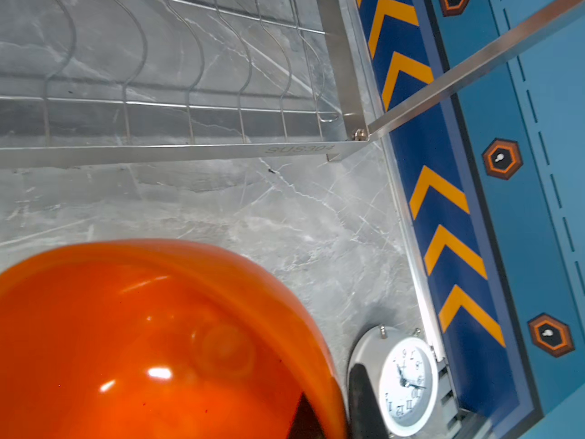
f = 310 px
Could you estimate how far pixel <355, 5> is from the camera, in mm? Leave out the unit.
467
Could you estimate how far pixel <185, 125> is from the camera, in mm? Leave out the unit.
275
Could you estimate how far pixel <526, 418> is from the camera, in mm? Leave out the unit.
356
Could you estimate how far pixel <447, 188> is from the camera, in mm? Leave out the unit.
396
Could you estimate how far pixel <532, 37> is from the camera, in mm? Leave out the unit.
158
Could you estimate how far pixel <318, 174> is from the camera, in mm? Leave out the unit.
330
